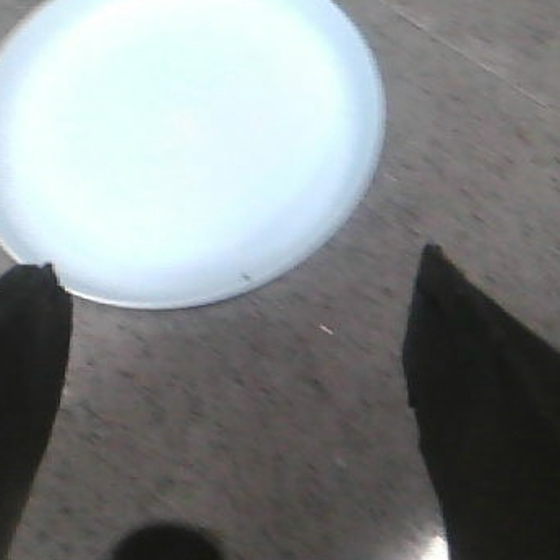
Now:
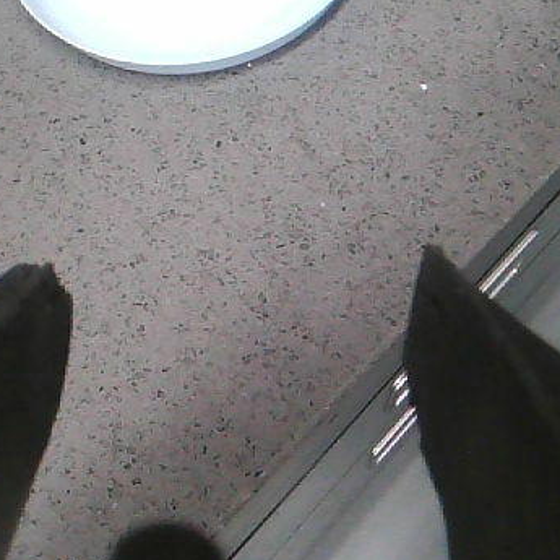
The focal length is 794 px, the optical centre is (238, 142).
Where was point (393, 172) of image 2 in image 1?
hidden
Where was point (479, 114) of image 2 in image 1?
hidden
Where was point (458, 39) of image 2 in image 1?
[482, 247]
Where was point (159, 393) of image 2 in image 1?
out of view
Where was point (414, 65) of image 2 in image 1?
hidden
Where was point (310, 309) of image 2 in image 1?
out of view
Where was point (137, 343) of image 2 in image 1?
out of view
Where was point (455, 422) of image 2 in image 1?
on the gripper
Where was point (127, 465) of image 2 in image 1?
out of view
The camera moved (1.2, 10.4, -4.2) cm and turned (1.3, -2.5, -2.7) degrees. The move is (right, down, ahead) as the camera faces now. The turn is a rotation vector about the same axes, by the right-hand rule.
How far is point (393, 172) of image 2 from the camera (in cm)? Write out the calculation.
In image 1: hidden, so can't triangulate
Depth: about 33.6 cm
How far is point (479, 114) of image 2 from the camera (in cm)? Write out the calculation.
In image 1: hidden, so can't triangulate
Depth: about 34.7 cm
